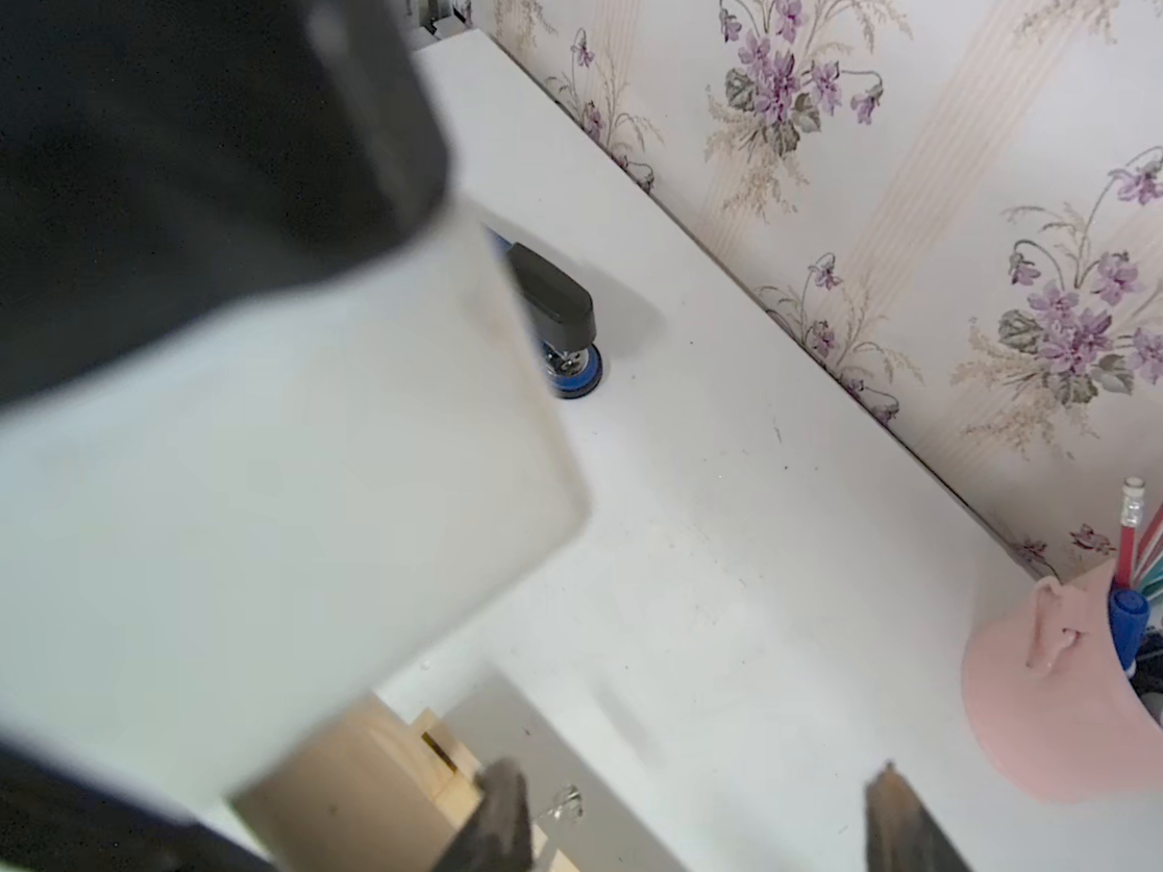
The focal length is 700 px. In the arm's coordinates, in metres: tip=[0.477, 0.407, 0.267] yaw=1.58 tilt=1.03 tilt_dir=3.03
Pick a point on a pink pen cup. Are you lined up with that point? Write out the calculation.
Pink pen cup: at (1107, 691)
Where the gripper would land if it went straight down: (572, 860)
Offset right in the picture ~ 0.204 m
Offset up in the picture ~ 0.054 m
Picture right, in the arm's axes = (cos(yaw), sin(yaw)) = (cos(1.58), sin(1.58)) = (-0.009, 1.000)
Picture up, in the arm's axes = (-sin(yaw), cos(yaw)) = (-1.000, -0.009)
Move = offset right * picture right + offset up * picture up = 0.204 * (-0.009, 1.000) + 0.054 * (-1.000, -0.009) = (-0.056, 0.204) m
Target = tip + move = (0.477, 0.407) + (-0.056, 0.204) = (0.421, 0.611) m
Length of the move = sqrt((-0.056)**2 + 0.204**2) = 0.212 m
Lined up (within 0.02 m)? 0.212 >= 0.02, so no
